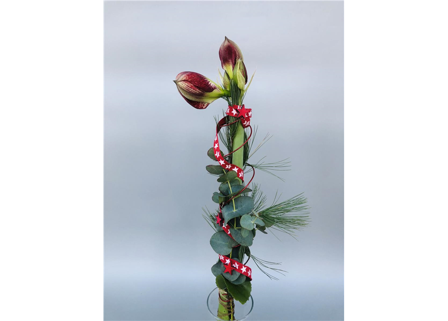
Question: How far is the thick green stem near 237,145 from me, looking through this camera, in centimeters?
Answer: 112.9 centimeters

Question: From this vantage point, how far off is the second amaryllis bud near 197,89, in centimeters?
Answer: 109.0 centimeters

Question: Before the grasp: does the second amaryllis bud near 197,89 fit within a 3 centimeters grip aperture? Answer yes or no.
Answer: no

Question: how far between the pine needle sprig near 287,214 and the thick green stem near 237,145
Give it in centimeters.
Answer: 20.4 centimeters

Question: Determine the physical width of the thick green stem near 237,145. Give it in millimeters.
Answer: 25 millimeters

